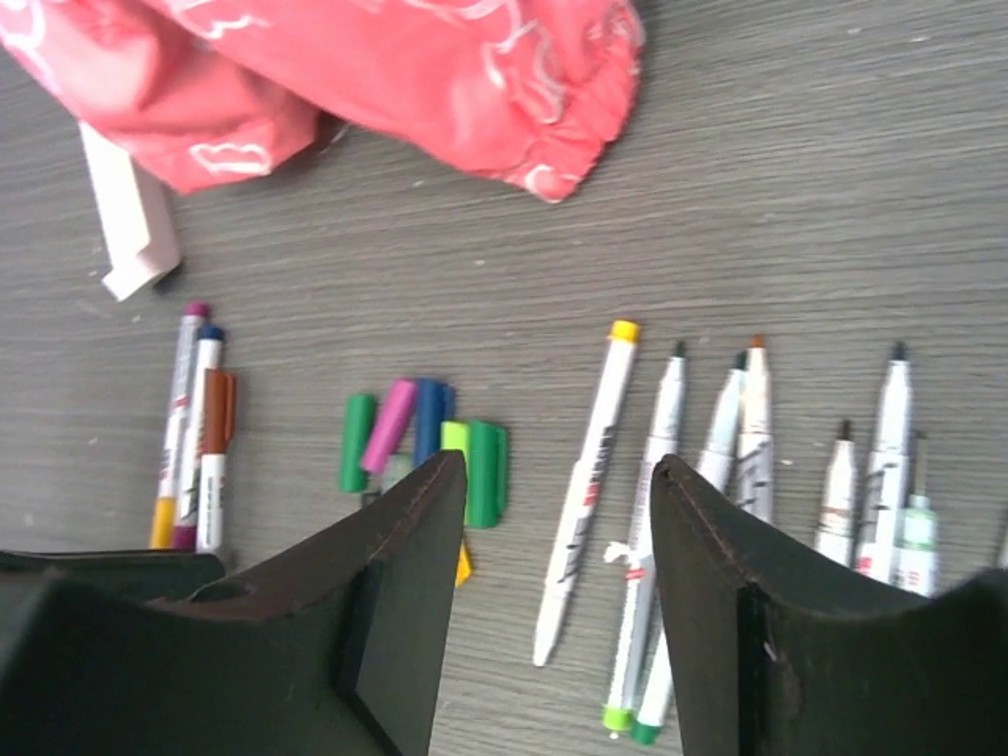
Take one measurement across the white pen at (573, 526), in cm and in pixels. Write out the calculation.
Physical size ≈ 12.9 cm
Opposite edges: (536, 665), (629, 321)
Size in pixels = √((629 − 536)² + (665 − 321)²) = 356 px
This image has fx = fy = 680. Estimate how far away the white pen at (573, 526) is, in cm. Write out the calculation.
Distance from the camera = focal length × physical size ÷ size in pixels = 680 × 12.9 ÷ 356 = 24.6 cm
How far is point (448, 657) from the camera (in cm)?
26.7
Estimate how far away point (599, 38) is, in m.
0.225
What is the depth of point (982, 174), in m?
0.212
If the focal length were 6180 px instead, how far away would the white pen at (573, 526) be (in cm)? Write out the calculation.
Distance from the camera = focal length × physical size ÷ size in pixels = 6180 × 12.9 ÷ 356 = 223.9 cm
